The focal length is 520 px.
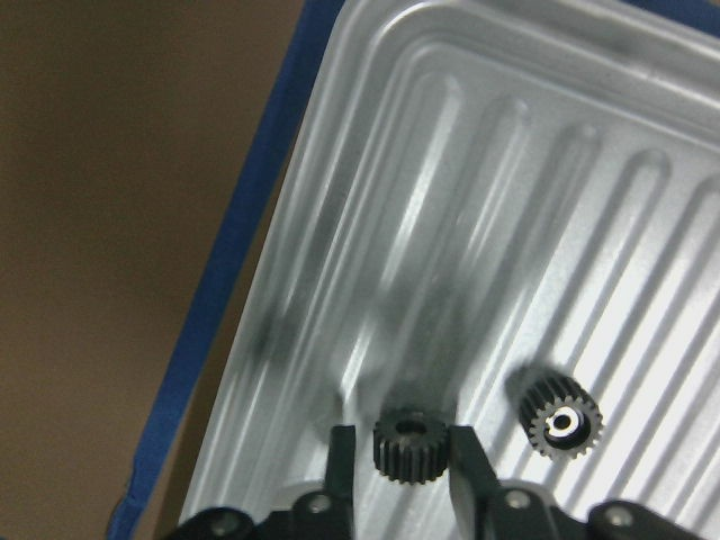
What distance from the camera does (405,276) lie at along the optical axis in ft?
0.495

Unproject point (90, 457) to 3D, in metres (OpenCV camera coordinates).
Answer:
(-0.089, 0.062, 0.171)

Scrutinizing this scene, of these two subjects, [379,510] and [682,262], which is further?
[379,510]

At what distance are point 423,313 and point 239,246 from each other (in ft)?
0.188

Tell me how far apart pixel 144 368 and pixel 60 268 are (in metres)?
0.039

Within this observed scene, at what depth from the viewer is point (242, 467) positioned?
0.548 feet

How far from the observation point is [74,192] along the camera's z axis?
0.152 meters

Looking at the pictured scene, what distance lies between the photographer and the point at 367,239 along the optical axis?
149mm

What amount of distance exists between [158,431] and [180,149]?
9.0cm

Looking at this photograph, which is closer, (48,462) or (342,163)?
(342,163)

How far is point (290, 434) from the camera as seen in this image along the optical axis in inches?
6.46

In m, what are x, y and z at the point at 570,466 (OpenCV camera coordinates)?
(0.065, 0.061, 0.162)

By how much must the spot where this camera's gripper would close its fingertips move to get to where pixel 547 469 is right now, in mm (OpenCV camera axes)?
(46, 5, 3)

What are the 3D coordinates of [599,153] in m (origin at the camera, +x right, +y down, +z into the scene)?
(0.064, -0.031, 0.141)

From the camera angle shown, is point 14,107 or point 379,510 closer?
point 14,107

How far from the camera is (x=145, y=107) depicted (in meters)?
0.145

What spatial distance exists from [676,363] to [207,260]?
0.141m

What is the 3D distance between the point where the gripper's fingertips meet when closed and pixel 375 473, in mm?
12

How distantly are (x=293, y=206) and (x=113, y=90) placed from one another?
5.9cm

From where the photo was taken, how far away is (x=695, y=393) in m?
0.155

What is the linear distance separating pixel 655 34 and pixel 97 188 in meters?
0.155

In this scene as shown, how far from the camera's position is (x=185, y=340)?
16.0 centimetres

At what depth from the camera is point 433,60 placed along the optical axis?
5.39 inches

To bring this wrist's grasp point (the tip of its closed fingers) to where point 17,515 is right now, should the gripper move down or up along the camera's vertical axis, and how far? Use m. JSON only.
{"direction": "down", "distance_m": 0.027}

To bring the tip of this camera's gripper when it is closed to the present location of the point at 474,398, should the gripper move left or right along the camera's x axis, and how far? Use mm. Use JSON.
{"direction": "right", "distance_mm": 22}
